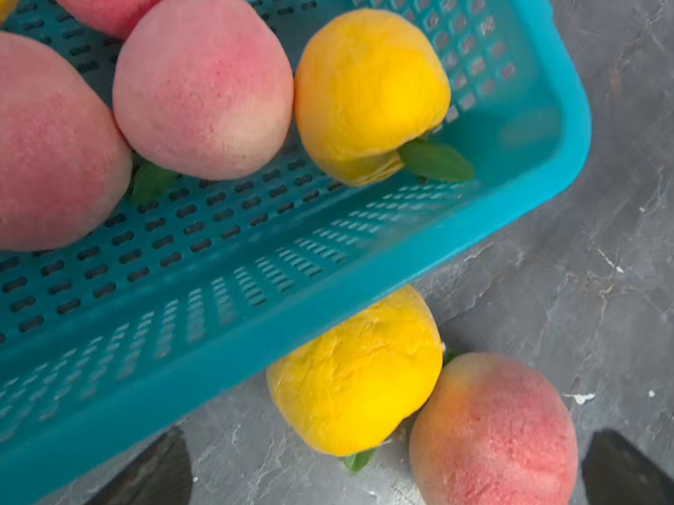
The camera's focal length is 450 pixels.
Hey, if someone wanted to slide the teal perforated plastic basket at (25, 361) so it lines up with the gripper, would they push it right or left in the photo? Format: JSON
Answer: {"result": "right"}
Does pushing the gripper 5 cm ahead make its fingertips overshoot the teal perforated plastic basket at (25, 361)? Format: JSON
Answer: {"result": false}
